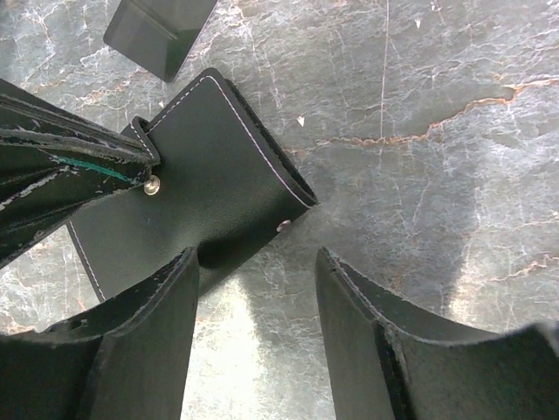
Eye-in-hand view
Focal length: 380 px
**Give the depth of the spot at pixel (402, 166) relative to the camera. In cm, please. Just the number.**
14.7

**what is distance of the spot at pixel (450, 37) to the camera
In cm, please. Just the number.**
14.3

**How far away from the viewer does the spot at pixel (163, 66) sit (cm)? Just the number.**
18.2

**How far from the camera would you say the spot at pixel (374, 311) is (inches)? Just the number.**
3.3

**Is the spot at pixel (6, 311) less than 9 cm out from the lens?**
No.

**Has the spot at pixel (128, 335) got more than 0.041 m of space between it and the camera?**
Yes.

